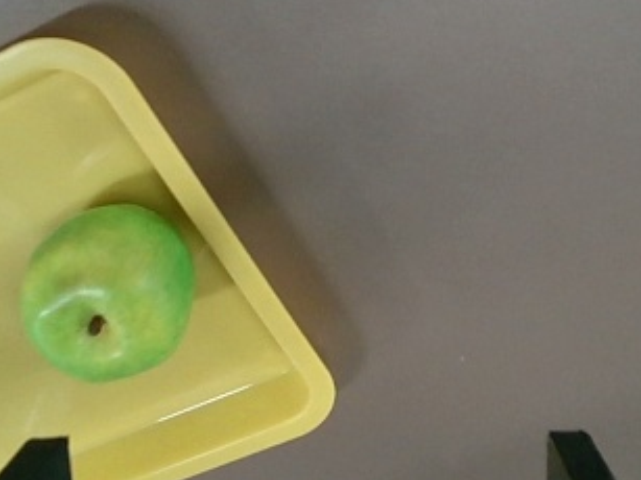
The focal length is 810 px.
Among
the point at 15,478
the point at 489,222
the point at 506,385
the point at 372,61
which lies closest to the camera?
the point at 15,478

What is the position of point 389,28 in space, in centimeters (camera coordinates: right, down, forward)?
(3.2, -9.9, 36.8)

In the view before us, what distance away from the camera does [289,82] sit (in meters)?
0.38

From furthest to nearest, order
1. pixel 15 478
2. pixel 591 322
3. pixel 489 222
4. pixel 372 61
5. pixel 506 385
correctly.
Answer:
pixel 506 385
pixel 591 322
pixel 489 222
pixel 372 61
pixel 15 478

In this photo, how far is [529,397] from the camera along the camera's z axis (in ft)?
1.65

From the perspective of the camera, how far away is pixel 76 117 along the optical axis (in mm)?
389

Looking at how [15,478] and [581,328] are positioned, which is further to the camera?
[581,328]

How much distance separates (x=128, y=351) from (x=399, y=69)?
183 mm

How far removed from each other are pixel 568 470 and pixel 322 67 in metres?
0.28

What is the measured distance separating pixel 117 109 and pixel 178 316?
0.10m

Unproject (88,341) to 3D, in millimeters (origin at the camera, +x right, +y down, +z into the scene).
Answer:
(-105, 45, 382)

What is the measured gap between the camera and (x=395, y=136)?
15.76 inches

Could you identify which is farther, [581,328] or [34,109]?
[581,328]

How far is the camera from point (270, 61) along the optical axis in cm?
37.8

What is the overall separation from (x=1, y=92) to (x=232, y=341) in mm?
188

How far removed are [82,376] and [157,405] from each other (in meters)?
0.11

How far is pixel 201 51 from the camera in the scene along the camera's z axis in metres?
0.38

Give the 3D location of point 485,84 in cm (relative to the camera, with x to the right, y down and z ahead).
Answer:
(8.0, -7.5, 38.3)

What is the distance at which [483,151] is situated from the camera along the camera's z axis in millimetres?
404

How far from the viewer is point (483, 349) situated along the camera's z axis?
48.2 centimetres

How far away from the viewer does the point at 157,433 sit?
51.0 cm

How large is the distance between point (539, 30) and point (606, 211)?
11.3 centimetres

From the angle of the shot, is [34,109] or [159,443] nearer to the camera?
[34,109]
